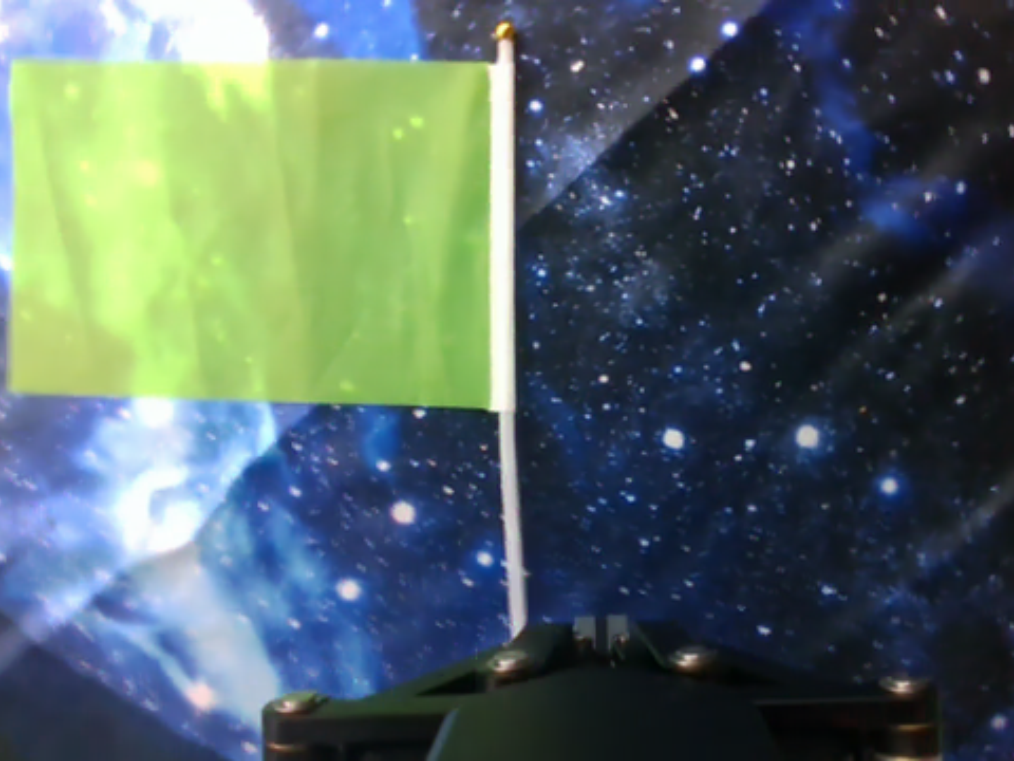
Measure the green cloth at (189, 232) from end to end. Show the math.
Actual size ~ 19.3 cm
Edge pixels: (16, 231), (487, 235)
Size in the image = sqrt((487 - 16)**2 + (235 - 231)**2) = 471 px
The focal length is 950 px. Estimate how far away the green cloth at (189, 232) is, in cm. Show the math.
Distance = focal length * actual size / size in the image = 950 * 19.3 / 471 = 38.9 cm
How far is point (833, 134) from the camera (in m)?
0.375
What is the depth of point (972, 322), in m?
0.375
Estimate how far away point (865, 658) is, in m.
0.383
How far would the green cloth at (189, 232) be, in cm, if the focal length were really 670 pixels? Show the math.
Distance = focal length * actual size / size in the image = 670 * 19.3 / 471 = 27.5 cm
